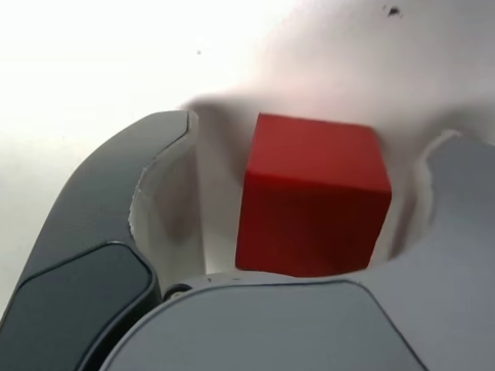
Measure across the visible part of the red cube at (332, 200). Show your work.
Real size ≈ 4.0 cm
Edges: (243, 190), (388, 207)
Size in the image = sqrt((388 - 243)^2 + (207 - 190)^2) = 146 px
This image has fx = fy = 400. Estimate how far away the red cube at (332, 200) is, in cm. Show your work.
Distance from the camera = focal length * real size / size in the image = 400 * 4.0 / 146 = 11.0 cm
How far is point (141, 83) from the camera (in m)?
0.151
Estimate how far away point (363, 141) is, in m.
0.131
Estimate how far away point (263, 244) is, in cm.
12.3
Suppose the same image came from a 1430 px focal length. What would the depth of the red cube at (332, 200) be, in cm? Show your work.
Distance from the camera = focal length * real size / size in the image = 1430 * 4.0 / 146 = 39.2 cm
